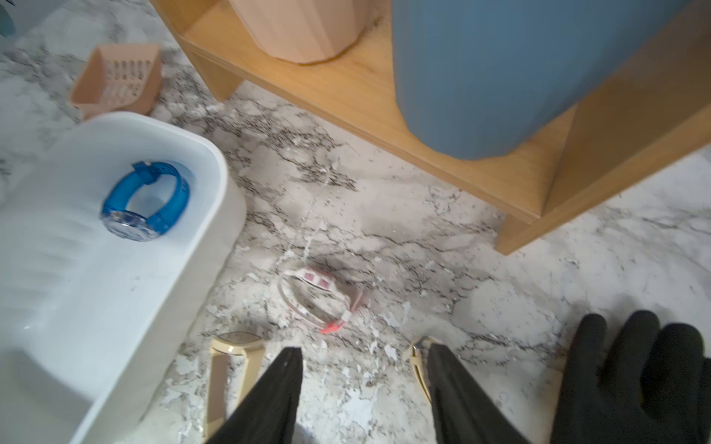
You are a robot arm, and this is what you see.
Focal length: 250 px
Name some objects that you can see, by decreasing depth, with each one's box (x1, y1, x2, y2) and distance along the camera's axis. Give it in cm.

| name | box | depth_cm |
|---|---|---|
| pink plastic basket | [69, 44, 162, 121] | 32.1 |
| blue wristwatch | [100, 161, 190, 242] | 21.4 |
| wooden shelf | [180, 0, 574, 223] | 20.7 |
| beige pot | [230, 0, 370, 64] | 17.9 |
| blue pot | [392, 0, 689, 159] | 12.1 |

